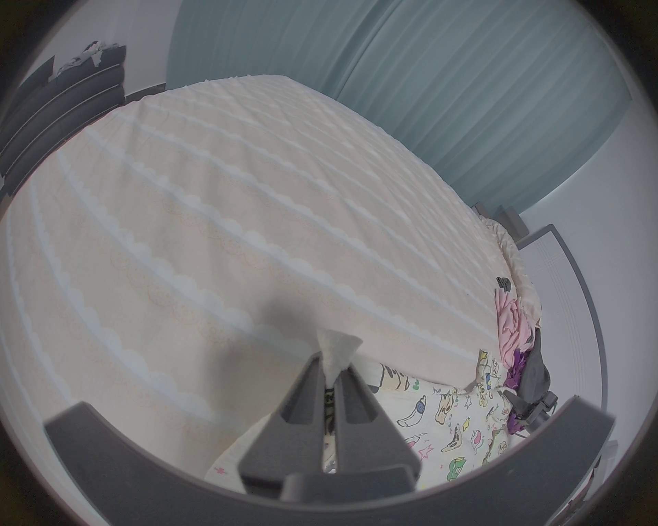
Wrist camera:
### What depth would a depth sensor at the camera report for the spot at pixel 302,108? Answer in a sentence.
The spot at pixel 302,108 sits 43.8 cm from the camera.

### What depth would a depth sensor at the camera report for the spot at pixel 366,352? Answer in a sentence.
The spot at pixel 366,352 sits 17.4 cm from the camera.

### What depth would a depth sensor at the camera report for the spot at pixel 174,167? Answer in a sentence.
The spot at pixel 174,167 sits 16.7 cm from the camera.

